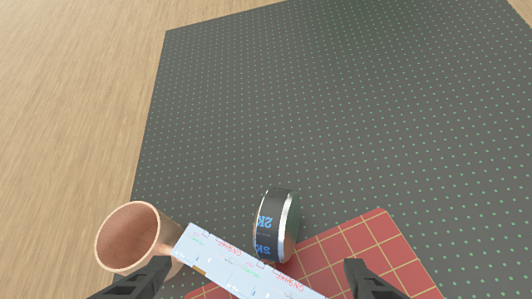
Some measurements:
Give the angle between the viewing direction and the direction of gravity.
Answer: 35 deg
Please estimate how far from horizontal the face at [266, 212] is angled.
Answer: 3 deg
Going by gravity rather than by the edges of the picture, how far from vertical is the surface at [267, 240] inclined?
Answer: 47 deg
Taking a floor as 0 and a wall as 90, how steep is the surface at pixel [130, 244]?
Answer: 89 deg
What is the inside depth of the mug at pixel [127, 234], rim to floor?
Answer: 7.5 cm
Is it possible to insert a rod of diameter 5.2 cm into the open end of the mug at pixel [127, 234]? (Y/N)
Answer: Y
